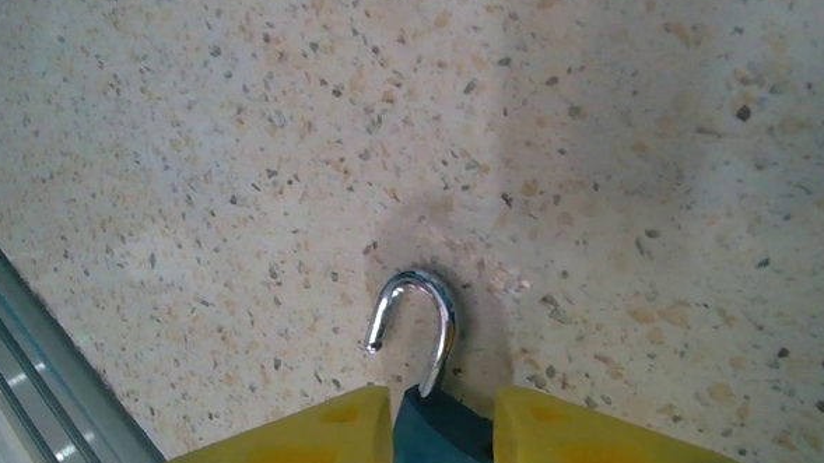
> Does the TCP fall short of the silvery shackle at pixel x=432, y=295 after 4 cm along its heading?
No.
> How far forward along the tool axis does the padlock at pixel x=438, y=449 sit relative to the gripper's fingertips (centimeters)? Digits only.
0.6
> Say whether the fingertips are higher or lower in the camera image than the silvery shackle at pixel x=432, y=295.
Lower.
